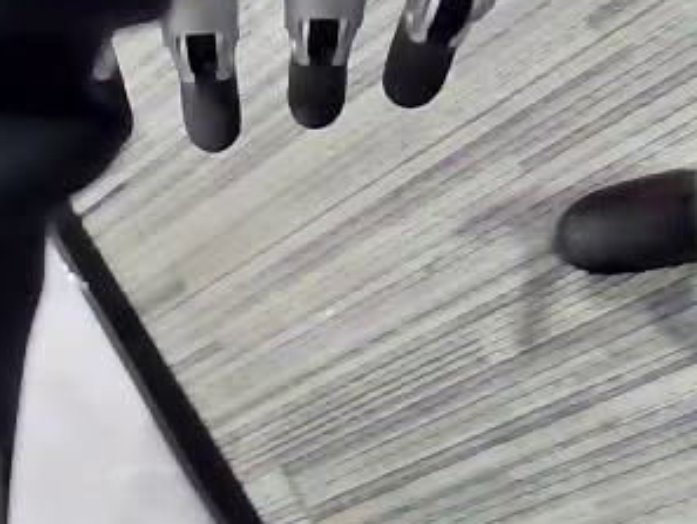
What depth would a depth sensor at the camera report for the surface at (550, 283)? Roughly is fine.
63 centimeters from the camera.
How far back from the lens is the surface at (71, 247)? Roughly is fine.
About 72 centimeters.
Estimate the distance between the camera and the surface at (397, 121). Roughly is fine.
The depth is 64 centimeters.
